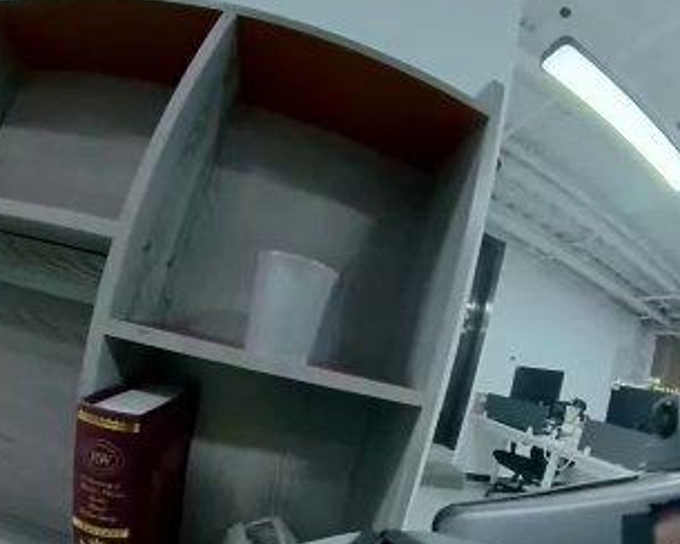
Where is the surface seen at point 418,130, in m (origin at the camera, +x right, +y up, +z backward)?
(0.082, 0.158, -0.371)

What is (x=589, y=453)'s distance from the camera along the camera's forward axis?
1.71m

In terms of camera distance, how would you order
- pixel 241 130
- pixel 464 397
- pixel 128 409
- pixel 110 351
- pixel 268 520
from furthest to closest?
pixel 464 397 → pixel 241 130 → pixel 268 520 → pixel 110 351 → pixel 128 409

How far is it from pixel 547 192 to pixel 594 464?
2.18 metres

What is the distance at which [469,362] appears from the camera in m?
3.35

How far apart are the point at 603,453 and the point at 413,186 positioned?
2379 mm

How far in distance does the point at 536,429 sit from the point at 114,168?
3.03 meters

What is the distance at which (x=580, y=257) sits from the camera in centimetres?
344.3

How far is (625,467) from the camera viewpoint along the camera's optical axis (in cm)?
141.7

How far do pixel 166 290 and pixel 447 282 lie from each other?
272 mm

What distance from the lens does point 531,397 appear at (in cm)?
259.6

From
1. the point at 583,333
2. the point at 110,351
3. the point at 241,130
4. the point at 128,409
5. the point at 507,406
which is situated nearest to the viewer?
the point at 128,409

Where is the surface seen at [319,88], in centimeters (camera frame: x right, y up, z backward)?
(-2.2, 19.4, -35.4)

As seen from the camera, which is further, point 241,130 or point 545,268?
point 545,268

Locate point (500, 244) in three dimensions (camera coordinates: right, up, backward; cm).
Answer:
(179.0, 37.9, -364.7)

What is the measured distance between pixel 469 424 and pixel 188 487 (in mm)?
3475

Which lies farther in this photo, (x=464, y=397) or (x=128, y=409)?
(x=464, y=397)

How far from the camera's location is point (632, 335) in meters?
3.78

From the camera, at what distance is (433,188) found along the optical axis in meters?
0.41

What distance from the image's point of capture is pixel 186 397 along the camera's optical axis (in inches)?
11.31

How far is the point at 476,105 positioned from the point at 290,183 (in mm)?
211

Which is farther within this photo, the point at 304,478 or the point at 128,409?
the point at 304,478

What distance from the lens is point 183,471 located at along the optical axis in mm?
299
